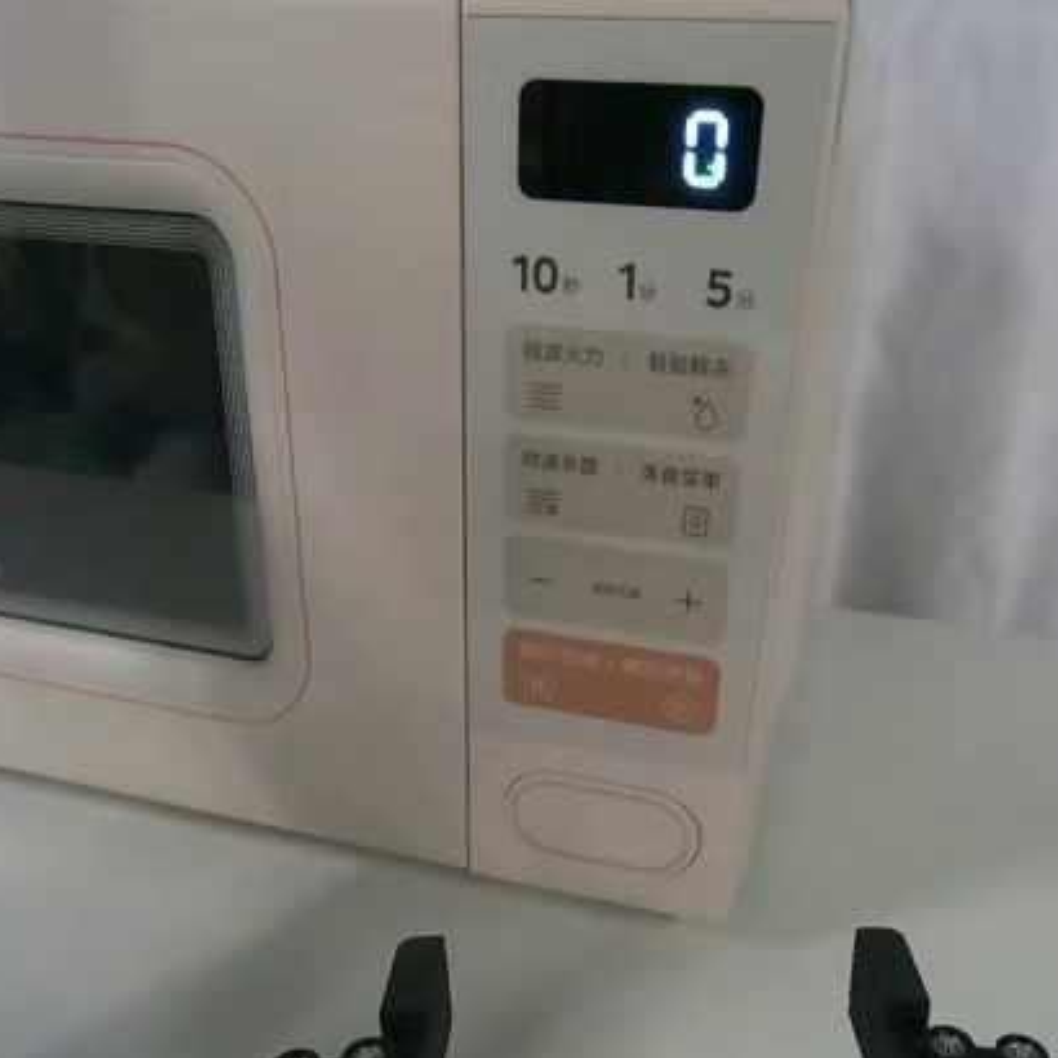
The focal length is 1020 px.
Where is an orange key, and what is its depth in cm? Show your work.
Pixel: (615, 682)
Endpoints: (505, 663), (716, 699)
Span in the image = √((716 − 505)² + (699 − 663)²) = 214 px
True span ≈ 5.8 cm
Depth = focal length × true span ÷ span in the image = 1020 × 5.8 ÷ 214 = 27.6 cm
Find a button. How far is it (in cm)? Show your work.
Pixel: (605, 827)
Endpoints: (506, 806), (699, 841)
Span in the image = √((699 − 506)² + (841 − 806)²) = 196 px
True span ≈ 5.7 cm
Depth = focal length × true span ÷ span in the image = 1020 × 5.7 ÷ 196 = 29.7 cm
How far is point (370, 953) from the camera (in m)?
0.295
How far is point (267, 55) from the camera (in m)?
0.225
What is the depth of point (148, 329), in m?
0.265
